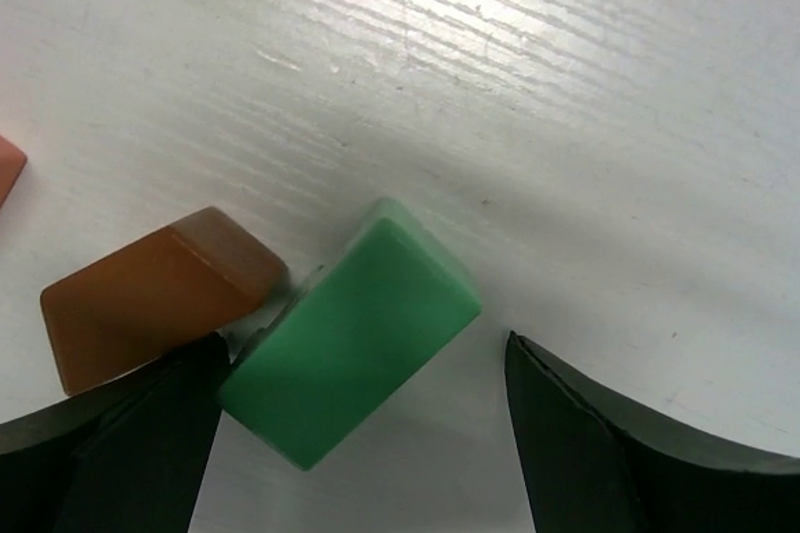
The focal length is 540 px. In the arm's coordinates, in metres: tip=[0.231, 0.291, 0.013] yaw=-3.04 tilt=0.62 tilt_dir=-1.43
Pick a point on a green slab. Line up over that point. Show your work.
Green slab: pixel (380, 311)
Going straight down, the gripper lands at: (365, 348)
Error right in the image ≈ 0.005 m
Error up in the image ≈ 0.021 m
Image right, in the arm's axes = (cos(yaw), sin(yaw)) = (cos(-3.04), sin(-3.04)) = (-0.995, -0.101)
Image up, in the arm's axes = (-sin(yaw), cos(yaw)) = (0.101, -0.995)
Move = error right * image right + error up * image up = 0.005 * (-0.995, -0.101) + 0.021 * (0.101, -0.995) = (-0.003, -0.021) m
Target = tip + move = (0.231, 0.291) + (-0.003, -0.021) = (0.228, 0.270) m
Distance to move = sqrt((-0.003)^2 + (-0.021)^2) = 0.021 m
Lined up before the move (within 0.02 m)? 0.021 >= 0.02, so no
